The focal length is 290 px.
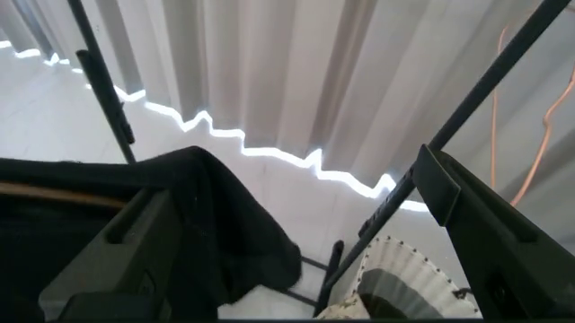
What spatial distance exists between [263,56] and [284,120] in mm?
269

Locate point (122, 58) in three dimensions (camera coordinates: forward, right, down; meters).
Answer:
(1.207, -0.686, -0.430)

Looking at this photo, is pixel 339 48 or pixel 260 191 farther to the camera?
pixel 260 191

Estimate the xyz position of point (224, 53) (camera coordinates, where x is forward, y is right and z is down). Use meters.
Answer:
(1.047, -0.224, -0.390)

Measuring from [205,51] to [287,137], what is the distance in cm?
46.4

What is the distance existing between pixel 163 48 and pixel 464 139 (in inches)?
44.85

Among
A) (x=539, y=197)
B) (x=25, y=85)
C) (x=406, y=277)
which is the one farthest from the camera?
(x=25, y=85)

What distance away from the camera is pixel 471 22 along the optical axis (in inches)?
28.87

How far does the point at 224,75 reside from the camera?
44.29 inches

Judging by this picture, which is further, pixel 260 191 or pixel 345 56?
pixel 260 191

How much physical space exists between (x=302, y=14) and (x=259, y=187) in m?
0.730

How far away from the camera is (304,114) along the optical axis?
43.87 inches

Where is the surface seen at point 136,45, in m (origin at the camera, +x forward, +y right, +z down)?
(1.134, -0.591, -0.457)

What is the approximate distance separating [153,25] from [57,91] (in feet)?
2.592

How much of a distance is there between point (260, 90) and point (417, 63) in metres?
0.541

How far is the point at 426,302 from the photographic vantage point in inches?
31.57

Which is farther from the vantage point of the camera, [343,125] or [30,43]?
[30,43]

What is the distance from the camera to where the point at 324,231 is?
1230 mm

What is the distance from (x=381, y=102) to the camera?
0.984 m

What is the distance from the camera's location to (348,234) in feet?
4.044

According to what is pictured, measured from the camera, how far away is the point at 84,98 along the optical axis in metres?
1.438

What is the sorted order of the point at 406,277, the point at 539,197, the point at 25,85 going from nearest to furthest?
the point at 406,277 → the point at 539,197 → the point at 25,85

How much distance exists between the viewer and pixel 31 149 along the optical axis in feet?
4.078
